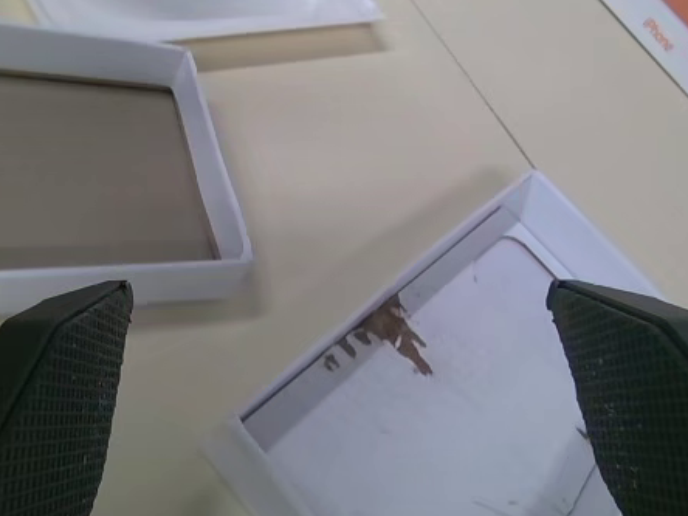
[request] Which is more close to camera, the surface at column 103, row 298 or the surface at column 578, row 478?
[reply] the surface at column 103, row 298
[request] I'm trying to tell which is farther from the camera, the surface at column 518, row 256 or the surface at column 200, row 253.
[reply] the surface at column 518, row 256
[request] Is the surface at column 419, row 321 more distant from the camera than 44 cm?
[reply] no
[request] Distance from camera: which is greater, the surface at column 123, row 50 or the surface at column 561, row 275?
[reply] the surface at column 561, row 275
